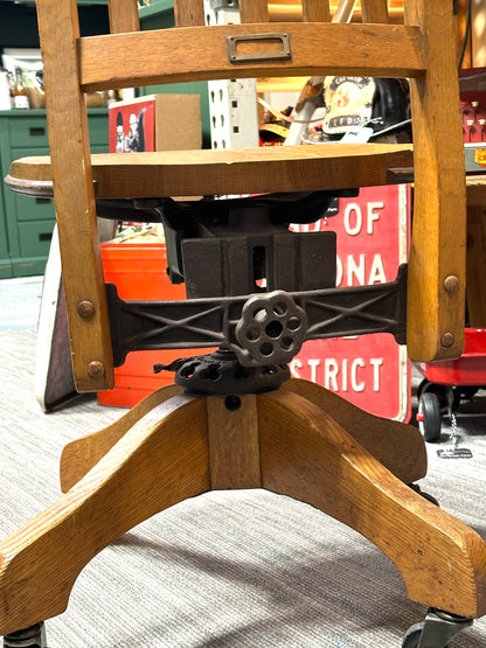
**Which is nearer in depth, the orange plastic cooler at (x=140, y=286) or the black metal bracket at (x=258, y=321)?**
black metal bracket

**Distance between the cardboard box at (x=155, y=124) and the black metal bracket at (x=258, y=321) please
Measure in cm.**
160.9

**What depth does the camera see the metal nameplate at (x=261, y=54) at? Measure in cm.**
158.4

